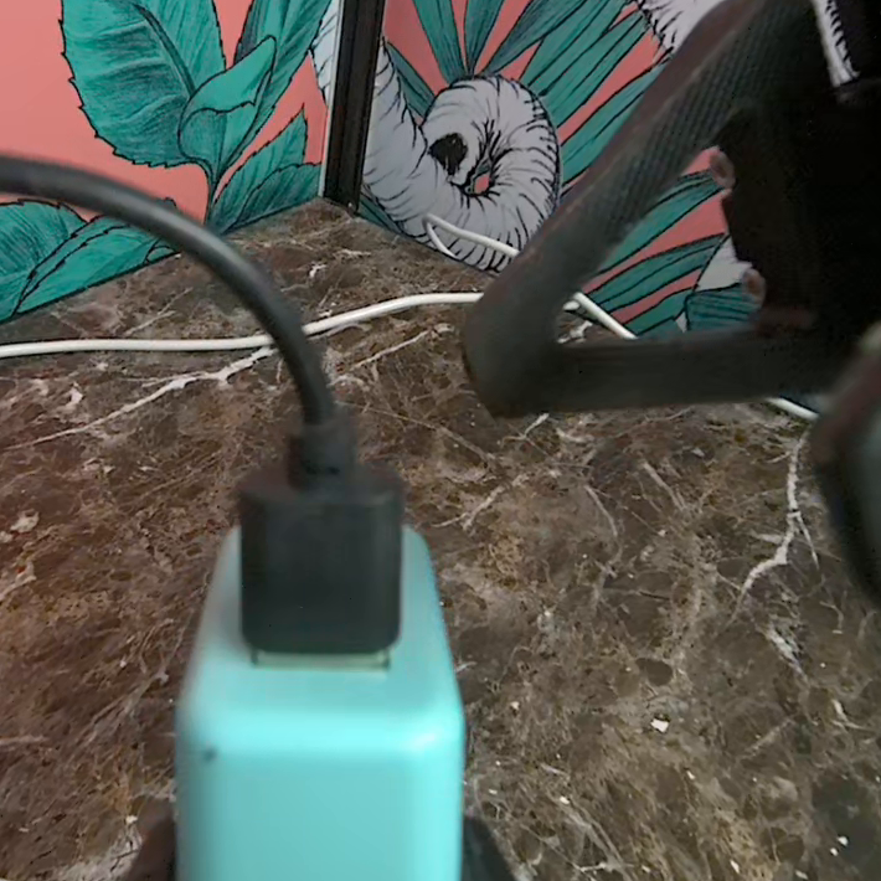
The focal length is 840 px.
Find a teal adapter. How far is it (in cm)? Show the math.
Pixel: (324, 746)
Edges: (178, 830), (460, 830)
Apparent size = 460 - 178 = 282 px
Real size ≈ 2.5 cm
Depth = focal length · real size / apparent size = 840 · 2.5 / 282 = 7.4 cm
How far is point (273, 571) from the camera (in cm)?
7.8
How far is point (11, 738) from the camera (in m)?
0.351
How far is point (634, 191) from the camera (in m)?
0.126
